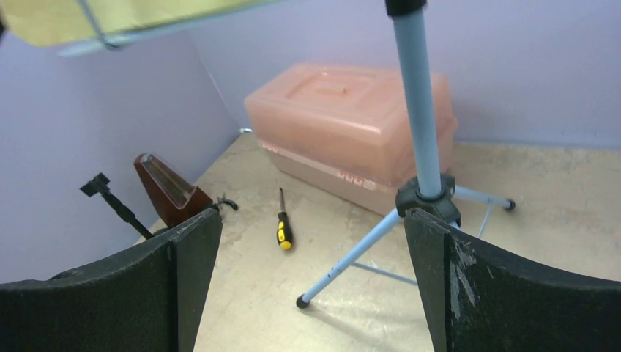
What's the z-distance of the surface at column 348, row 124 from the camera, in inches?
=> 20.2 in
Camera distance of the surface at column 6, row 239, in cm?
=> 64.3 cm
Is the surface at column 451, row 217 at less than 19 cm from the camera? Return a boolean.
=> False
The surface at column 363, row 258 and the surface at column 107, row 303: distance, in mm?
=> 525 mm
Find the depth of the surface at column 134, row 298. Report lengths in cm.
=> 7.8 cm
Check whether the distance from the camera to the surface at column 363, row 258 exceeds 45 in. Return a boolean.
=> False
